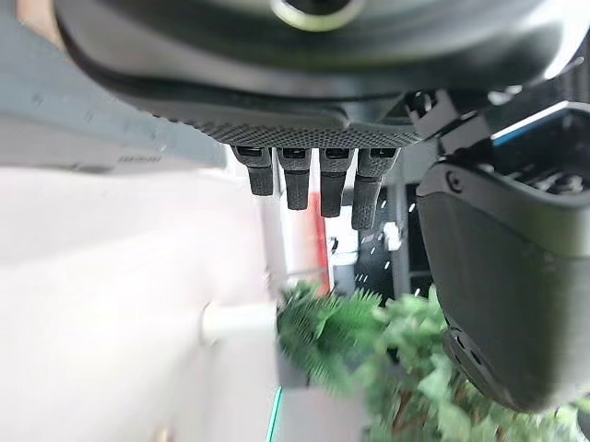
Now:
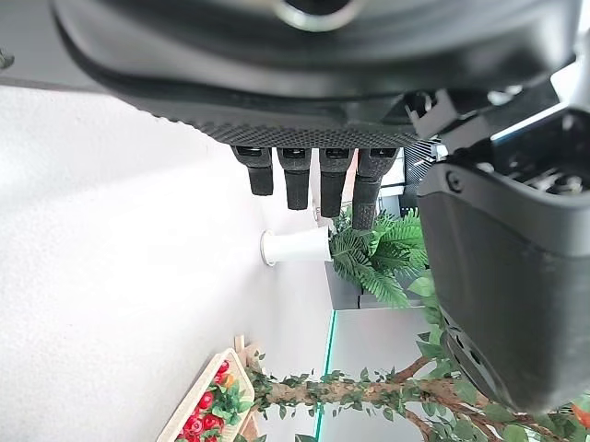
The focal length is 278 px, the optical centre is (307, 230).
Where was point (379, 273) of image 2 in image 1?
[324, 357]
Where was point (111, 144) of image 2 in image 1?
[47, 217]
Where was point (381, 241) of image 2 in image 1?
[326, 324]
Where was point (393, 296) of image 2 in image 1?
[333, 384]
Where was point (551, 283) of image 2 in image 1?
on the gripper
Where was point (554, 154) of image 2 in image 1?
on the gripper
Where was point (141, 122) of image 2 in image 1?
[88, 195]
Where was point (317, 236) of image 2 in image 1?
[264, 313]
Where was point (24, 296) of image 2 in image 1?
out of view
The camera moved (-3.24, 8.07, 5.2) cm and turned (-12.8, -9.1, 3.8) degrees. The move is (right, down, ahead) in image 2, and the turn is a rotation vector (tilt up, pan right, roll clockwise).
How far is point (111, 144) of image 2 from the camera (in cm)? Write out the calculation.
Same point in image 1: (47, 217)
Lens distortion: small
With the camera's turn undone = (47, 217) rotated by (12.8, 9.1, -3.8) degrees = (112, 173)
Parallax in y = 173 − 144 = 29 px
Pixels from centre = 173 − 230 = -57 px
Depth = (focal length × move down − pixels from centre × move ahead) / parallax = (278 × 8.07 − (-57) × 5.2) / 29 = (2243.46 − (-296.4)) / 29 = 2539.86 / 29 = 87.6 cm
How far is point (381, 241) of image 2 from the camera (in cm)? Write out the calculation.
Same point in image 1: (326, 324)
Lens distortion: small
With the camera's turn undone = (326, 324) rotated by (12.8, 9.1, -3.8) degrees = (373, 257)
Parallax in y = 257 − 241 = 16 px
Pixels from centre = 257 − 230 = 27 px
Depth = (focal length × move down − pixels from centre × move ahead) / parallax = (278 × 8.07 − 27 × 5.2) / 16 = (2243.46 − 140.4) / 16 = 2103.06 / 16 = 131.4 cm
